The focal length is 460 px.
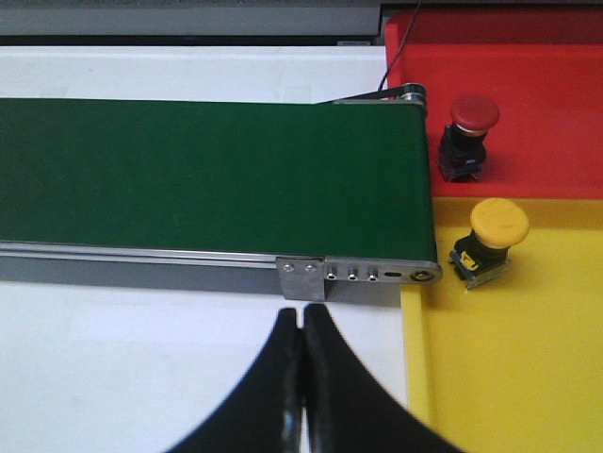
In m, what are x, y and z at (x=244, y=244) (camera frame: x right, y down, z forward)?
(-0.038, 0.021, 0.329)

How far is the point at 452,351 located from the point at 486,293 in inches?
2.25

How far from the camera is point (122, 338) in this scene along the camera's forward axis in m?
0.37

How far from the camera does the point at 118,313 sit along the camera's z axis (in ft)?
1.25

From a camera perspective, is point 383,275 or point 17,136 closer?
point 383,275

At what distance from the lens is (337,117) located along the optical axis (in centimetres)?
39.0

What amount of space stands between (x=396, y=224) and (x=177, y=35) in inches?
15.46

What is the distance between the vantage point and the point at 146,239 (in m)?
0.34

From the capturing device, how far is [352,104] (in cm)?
39.8

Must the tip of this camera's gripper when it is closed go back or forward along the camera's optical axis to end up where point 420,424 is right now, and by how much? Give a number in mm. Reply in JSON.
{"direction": "back", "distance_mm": 50}

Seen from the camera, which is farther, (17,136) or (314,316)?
(17,136)

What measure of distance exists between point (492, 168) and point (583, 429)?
0.23 m

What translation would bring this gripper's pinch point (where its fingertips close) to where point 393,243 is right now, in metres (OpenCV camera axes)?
(0.063, -0.012, 0.205)

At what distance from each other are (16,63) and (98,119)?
0.25 meters

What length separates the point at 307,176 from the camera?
0.36 m

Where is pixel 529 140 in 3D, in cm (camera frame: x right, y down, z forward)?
(22.4, -7.3, 45.5)

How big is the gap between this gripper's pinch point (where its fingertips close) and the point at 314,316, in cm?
1.4

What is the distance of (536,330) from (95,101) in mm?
410

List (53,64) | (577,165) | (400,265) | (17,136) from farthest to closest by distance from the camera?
1. (53,64)
2. (577,165)
3. (17,136)
4. (400,265)

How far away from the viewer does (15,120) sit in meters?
0.41

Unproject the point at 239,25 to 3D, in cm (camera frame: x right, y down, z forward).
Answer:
(-6.9, -22.3, 55.0)

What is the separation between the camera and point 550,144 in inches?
17.72

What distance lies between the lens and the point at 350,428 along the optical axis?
65 mm

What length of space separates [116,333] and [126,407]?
0.192ft

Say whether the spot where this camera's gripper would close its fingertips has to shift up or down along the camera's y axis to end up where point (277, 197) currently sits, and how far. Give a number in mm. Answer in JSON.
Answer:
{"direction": "up", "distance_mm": 45}

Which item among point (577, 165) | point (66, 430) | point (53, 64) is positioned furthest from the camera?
point (53, 64)

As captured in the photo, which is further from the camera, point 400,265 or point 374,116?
point 374,116
